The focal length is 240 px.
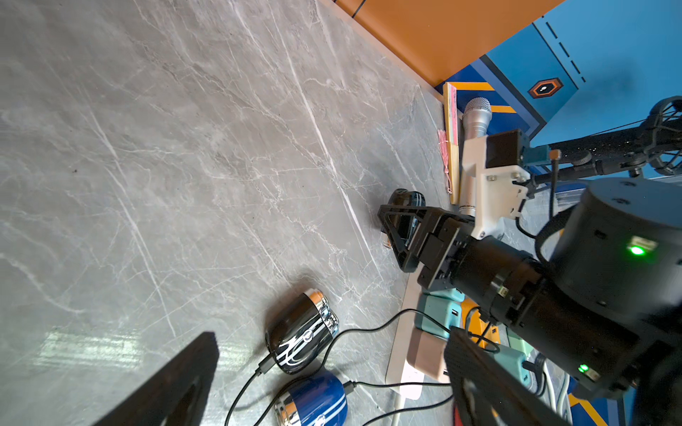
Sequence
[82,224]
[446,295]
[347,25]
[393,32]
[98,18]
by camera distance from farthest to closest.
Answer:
[393,32] > [347,25] > [446,295] > [98,18] > [82,224]

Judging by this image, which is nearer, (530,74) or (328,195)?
(328,195)

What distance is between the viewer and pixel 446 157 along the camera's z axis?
1.404 ft

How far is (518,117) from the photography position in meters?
0.496

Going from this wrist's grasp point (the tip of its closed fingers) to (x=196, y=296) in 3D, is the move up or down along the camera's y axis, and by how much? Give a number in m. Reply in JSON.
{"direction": "down", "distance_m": 0.024}

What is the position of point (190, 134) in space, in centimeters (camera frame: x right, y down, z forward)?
(-13.7, -6.8, 23.0)

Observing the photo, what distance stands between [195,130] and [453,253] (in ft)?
0.866

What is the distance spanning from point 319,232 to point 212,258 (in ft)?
0.378

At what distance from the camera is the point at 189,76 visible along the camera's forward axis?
0.235m

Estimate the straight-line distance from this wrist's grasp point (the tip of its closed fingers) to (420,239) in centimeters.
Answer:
15.4

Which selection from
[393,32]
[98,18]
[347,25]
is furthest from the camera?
[393,32]

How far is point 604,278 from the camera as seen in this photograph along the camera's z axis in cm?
13.0

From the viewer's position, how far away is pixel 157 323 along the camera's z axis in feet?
0.657

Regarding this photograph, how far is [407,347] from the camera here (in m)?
0.304

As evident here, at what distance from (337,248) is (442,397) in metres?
0.277

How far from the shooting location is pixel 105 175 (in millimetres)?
195

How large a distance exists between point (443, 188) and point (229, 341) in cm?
38.0

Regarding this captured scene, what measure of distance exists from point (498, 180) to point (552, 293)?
0.096 meters

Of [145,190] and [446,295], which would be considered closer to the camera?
[145,190]

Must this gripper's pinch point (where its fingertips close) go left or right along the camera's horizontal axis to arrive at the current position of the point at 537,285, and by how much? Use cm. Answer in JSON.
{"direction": "right", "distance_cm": 14.7}

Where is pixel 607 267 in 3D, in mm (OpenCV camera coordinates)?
(146, 29, 127)

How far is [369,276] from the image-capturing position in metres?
0.316

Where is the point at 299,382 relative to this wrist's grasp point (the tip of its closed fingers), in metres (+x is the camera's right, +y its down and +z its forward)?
(-0.034, 0.115, 0.150)

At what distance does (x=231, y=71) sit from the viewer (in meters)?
0.256

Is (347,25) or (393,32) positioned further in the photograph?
(393,32)

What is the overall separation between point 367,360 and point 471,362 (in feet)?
0.822

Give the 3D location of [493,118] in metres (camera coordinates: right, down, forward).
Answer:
(0.345, -0.184, 0.513)
